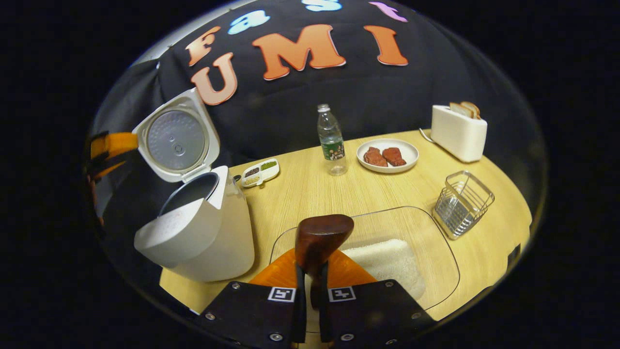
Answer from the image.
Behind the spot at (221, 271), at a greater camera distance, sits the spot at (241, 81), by 36 cm.
